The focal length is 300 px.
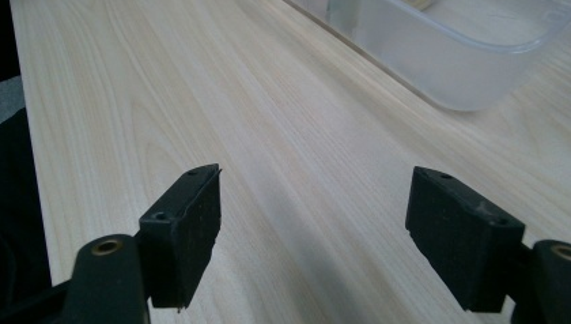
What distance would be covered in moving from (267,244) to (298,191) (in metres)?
0.031

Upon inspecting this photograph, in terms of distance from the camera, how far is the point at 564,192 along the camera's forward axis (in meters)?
0.134

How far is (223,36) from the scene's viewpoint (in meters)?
0.225

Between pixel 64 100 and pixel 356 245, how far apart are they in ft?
0.734

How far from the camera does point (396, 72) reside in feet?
0.581

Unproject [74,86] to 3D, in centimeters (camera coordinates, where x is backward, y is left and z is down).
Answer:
(-21.9, 15.8, -5.6)

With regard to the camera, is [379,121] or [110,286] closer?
[110,286]

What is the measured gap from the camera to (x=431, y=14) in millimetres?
204

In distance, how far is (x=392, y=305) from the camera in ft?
0.396

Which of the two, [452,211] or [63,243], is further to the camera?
[63,243]

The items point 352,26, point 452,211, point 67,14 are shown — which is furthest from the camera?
point 67,14

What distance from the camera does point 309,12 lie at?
0.734 feet

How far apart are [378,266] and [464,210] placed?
0.220 feet

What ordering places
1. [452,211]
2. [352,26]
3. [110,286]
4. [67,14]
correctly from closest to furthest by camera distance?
[110,286] < [452,211] < [352,26] < [67,14]

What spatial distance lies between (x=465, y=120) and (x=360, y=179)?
0.223ft

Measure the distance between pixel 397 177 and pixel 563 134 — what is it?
0.087 meters

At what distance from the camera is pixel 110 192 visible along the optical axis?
0.167 m

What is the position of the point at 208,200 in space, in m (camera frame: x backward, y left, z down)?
(-0.083, 0.022, 0.011)

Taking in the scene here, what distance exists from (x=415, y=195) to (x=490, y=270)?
0.101 ft

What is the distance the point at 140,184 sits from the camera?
0.167 m

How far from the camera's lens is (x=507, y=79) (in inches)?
5.12

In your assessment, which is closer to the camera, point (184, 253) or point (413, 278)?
point (184, 253)

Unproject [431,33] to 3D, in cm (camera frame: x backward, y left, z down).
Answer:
(-13.1, -6.5, -5.8)
